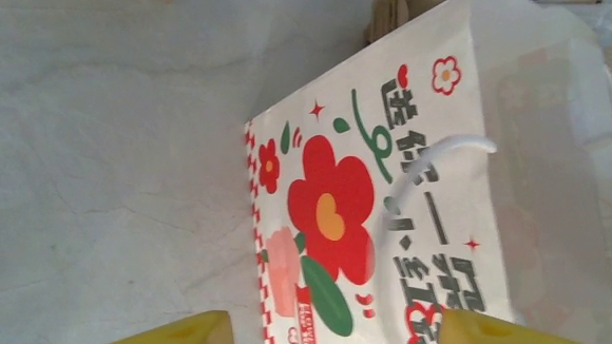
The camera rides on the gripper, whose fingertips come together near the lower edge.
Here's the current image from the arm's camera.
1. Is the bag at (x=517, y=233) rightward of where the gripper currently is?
Yes.
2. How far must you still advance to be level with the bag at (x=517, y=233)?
Roughly 80 mm.
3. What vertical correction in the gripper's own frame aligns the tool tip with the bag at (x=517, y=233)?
28 mm down.
